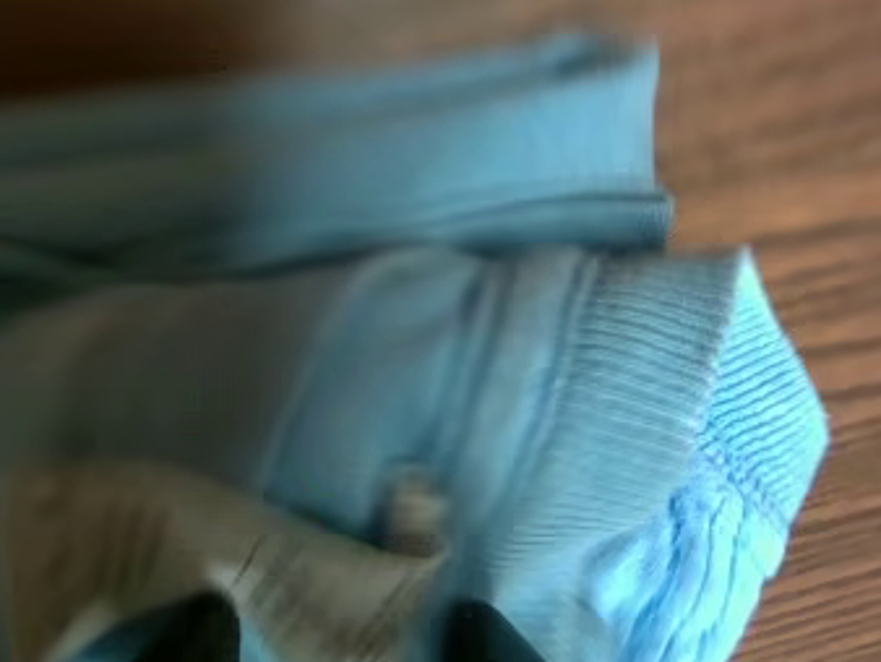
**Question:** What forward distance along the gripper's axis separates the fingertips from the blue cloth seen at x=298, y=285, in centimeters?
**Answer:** 3.4 cm.

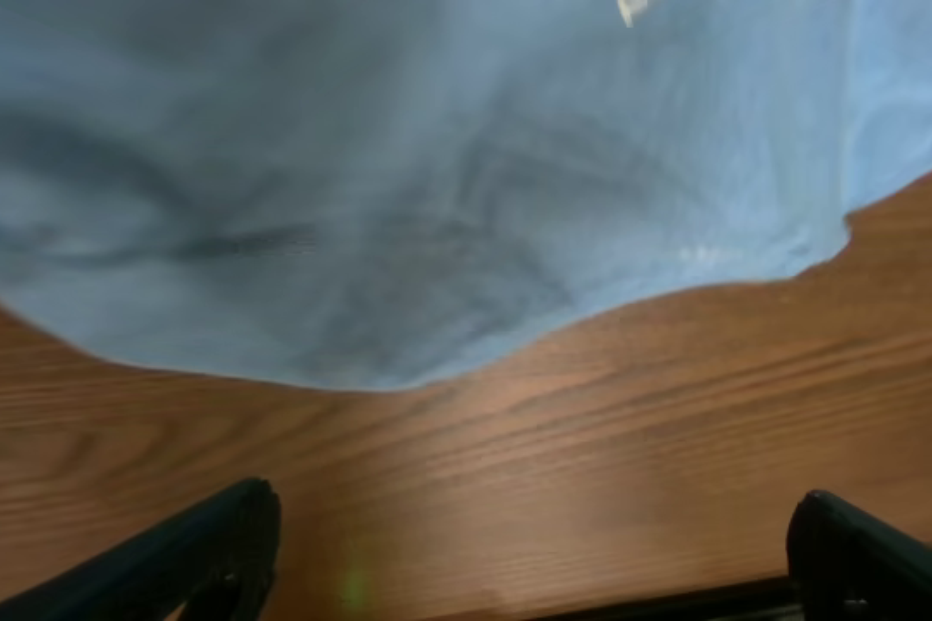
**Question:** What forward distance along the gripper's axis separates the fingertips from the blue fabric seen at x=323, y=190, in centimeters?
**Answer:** 10.1 cm.

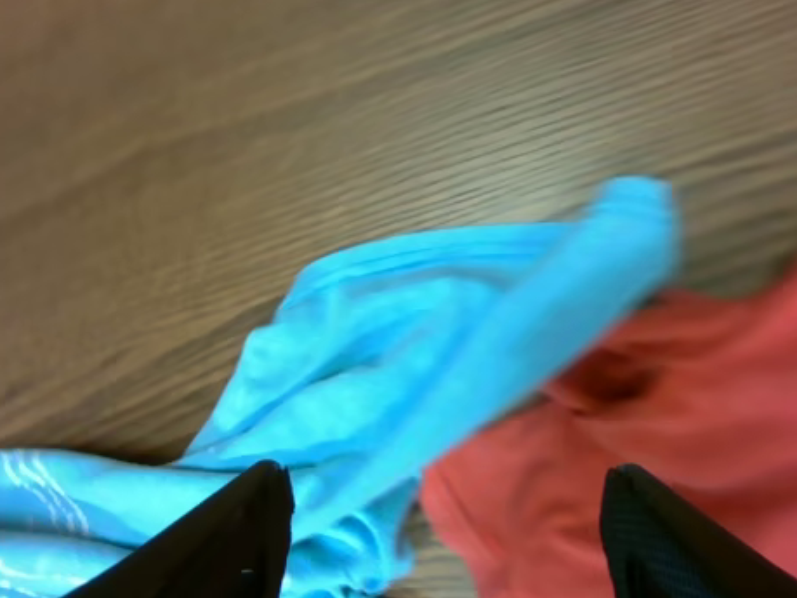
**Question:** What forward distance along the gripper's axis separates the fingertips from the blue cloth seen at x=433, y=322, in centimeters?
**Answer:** 15.6 cm.

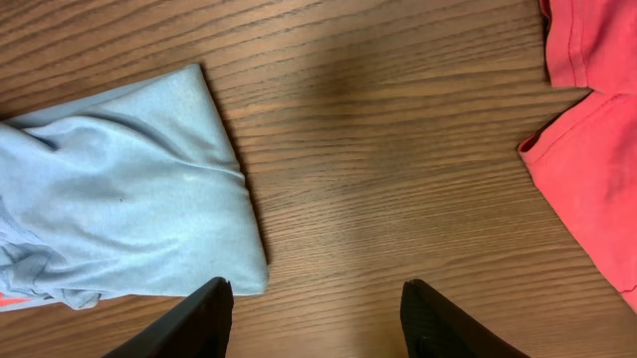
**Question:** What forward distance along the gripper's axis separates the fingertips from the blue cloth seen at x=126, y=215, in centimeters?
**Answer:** 13.9 cm.

